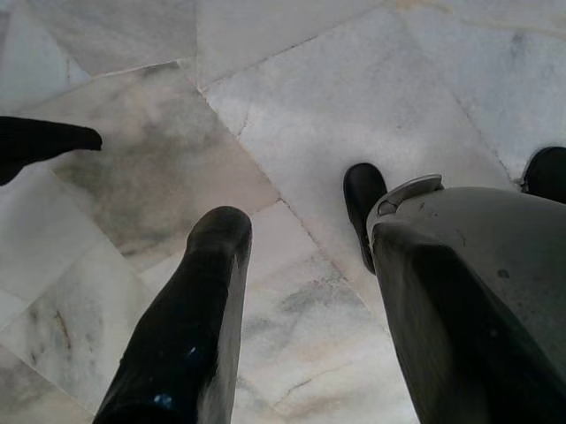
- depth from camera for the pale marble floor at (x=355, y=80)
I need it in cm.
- 57.5 cm
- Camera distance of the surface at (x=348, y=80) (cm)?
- 57.6 cm
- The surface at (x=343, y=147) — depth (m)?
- 0.595 m
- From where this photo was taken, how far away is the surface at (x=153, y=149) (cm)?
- 62.7 cm
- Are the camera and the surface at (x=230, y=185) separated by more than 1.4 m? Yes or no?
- No
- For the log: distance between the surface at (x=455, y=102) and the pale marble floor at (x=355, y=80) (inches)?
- 6.4 in
